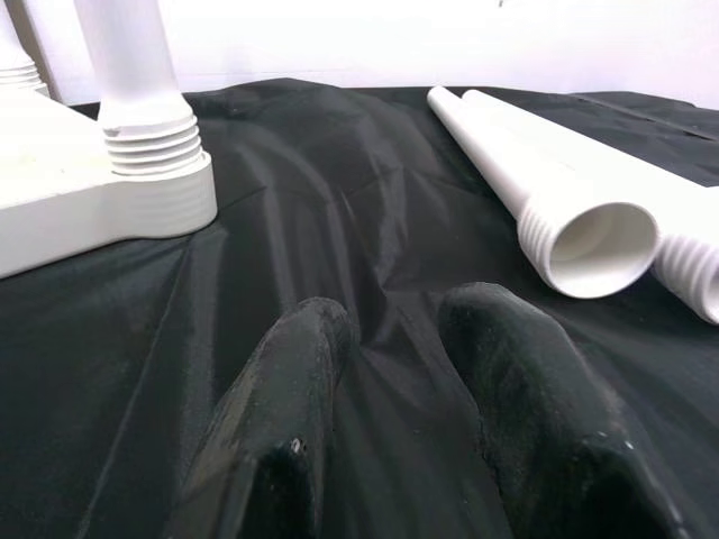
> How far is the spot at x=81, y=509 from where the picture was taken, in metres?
Around 0.115 m.
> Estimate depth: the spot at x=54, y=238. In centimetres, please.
Around 21.5 cm.
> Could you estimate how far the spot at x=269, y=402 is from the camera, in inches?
Around 2.4 in.
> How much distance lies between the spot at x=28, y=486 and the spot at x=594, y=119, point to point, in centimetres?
Around 54.1 cm.
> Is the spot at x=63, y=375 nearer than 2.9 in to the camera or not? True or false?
False.
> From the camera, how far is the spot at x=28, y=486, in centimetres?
Around 12.1 cm.
